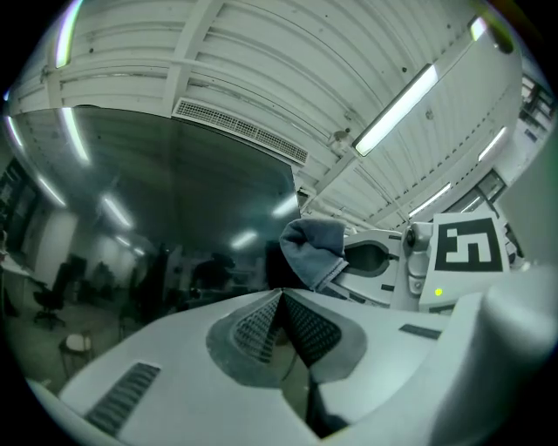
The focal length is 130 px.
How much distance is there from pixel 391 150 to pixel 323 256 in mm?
2208

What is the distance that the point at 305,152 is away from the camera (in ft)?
3.89

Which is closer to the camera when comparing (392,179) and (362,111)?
(362,111)

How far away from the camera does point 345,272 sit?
0.456 feet

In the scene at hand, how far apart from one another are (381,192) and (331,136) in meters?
1.87

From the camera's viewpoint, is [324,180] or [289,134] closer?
[289,134]

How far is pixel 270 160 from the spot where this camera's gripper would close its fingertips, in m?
0.23

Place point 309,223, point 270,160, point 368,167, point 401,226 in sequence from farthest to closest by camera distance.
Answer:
1. point 401,226
2. point 368,167
3. point 270,160
4. point 309,223

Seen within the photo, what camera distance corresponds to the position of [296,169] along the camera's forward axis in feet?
4.23

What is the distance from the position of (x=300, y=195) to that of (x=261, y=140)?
0.76 m

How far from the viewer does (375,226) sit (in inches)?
110.06

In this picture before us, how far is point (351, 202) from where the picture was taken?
2205 millimetres

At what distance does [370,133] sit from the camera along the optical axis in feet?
2.81

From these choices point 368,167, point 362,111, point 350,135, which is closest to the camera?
point 362,111

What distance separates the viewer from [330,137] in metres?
0.91

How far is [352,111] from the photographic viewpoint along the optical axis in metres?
1.00

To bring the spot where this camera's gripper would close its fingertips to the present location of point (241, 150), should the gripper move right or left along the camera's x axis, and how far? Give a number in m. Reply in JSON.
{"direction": "left", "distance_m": 0.076}

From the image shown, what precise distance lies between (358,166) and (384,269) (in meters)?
1.97

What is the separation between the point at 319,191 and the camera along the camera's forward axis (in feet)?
5.65

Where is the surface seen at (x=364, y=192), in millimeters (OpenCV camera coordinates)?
(1485, -554, 2036)

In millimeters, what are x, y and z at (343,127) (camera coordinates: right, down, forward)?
(698, -1056, 1159)

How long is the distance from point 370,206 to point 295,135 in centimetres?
213.8

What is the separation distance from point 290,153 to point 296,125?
1.158 feet

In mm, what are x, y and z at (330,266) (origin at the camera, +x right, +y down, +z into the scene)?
(53, 44, 131)

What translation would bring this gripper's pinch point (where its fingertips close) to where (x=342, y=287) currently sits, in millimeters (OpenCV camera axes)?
(62, 16, 21)

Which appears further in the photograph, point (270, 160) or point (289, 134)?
point (289, 134)
